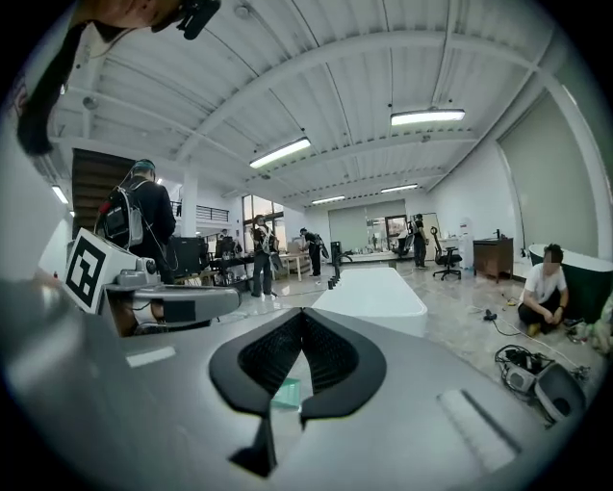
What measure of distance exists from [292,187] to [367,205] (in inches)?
107.04

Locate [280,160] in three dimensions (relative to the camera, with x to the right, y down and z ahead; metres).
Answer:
(-0.546, -1.783, 2.738)

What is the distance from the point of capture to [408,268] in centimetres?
374.4

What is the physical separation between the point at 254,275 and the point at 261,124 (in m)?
2.72

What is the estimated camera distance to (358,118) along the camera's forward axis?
168.1 centimetres

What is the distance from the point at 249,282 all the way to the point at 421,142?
4321 millimetres

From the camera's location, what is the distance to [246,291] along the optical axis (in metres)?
3.16

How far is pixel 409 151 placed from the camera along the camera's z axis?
2.40 metres

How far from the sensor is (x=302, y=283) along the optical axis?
3612mm

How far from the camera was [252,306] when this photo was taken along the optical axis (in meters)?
2.32

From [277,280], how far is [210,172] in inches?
127.54

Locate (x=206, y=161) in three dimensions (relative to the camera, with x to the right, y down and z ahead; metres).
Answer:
(-2.010, -1.678, 2.306)

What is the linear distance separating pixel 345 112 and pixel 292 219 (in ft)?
12.74

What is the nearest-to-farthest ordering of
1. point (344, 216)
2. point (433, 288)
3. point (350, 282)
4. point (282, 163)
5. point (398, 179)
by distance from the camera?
point (350, 282)
point (433, 288)
point (282, 163)
point (398, 179)
point (344, 216)

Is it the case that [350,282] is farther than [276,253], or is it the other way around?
[276,253]

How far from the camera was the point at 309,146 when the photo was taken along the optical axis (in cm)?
236.9

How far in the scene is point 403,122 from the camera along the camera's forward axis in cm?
131.6

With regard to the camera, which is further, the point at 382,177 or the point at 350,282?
the point at 382,177

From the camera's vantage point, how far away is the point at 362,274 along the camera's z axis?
5.714ft

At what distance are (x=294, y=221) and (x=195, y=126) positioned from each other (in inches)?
158.89

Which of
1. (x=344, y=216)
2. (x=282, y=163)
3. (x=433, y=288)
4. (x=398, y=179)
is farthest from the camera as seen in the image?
(x=344, y=216)

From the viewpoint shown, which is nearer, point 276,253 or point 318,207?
point 276,253

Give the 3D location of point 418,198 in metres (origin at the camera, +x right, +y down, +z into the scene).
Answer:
(3.978, -1.647, 4.255)
